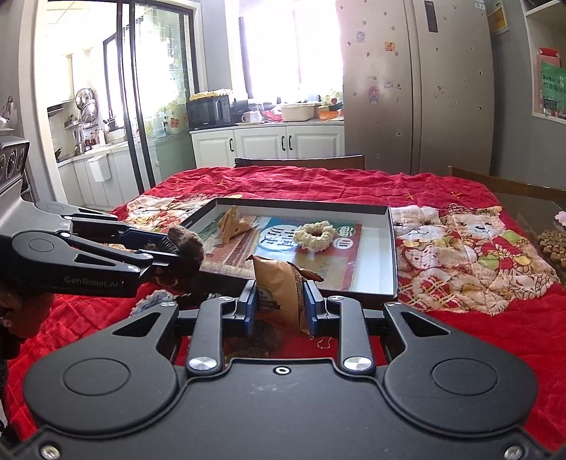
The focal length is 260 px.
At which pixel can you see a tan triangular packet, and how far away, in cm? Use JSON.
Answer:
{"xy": [232, 226], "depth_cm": 40.5}

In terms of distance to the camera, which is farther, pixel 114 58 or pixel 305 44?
pixel 114 58

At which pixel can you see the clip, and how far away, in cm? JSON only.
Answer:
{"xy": [186, 242], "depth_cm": 20.3}

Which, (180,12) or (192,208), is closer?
(192,208)

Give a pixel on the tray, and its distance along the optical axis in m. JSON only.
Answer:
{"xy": [392, 248], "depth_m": 0.307}

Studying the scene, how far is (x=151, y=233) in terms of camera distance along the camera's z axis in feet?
0.718

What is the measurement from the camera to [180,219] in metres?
0.517

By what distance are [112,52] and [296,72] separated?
277.0cm

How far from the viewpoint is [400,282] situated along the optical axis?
292 millimetres

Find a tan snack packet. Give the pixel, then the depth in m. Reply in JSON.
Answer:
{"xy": [278, 283], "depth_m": 0.136}

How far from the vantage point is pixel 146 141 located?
1.818 metres

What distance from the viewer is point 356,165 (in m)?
0.791

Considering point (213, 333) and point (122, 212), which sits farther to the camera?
point (122, 212)

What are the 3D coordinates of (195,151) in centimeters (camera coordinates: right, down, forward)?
(-77.9, -64.2, 224.4)

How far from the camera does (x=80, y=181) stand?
9.429ft

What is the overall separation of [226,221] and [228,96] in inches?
72.61

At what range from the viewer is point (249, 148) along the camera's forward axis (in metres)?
2.042

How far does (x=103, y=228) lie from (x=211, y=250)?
20.7 centimetres

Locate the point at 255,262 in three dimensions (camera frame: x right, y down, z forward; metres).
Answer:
(-0.014, 0.022, 0.142)

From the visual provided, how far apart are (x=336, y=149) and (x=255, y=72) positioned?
1165 millimetres

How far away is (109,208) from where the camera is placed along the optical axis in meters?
2.786

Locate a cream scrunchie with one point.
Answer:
(314, 234)
